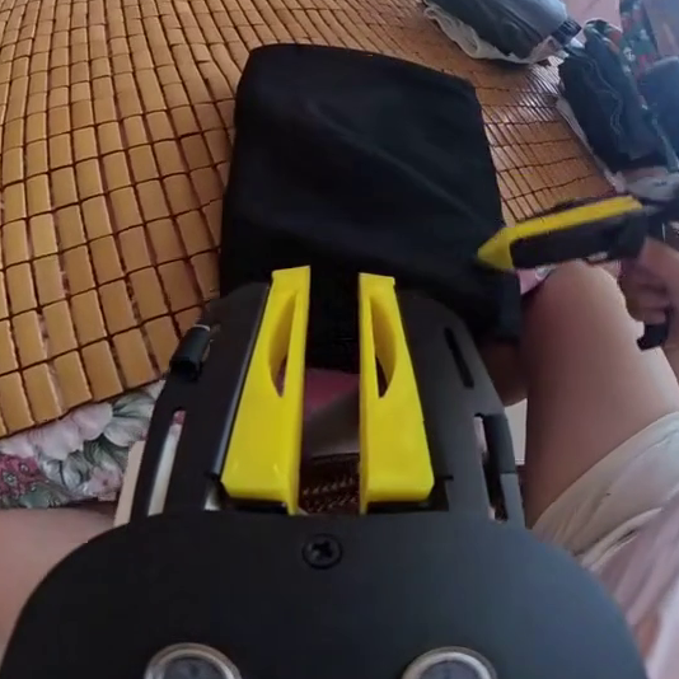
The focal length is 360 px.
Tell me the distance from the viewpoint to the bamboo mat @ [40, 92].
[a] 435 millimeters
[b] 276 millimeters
b
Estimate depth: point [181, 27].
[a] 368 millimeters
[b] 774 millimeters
a
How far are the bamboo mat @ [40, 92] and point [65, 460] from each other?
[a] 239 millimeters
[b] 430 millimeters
b
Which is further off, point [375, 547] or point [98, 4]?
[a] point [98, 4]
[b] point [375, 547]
a
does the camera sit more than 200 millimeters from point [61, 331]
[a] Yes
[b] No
a
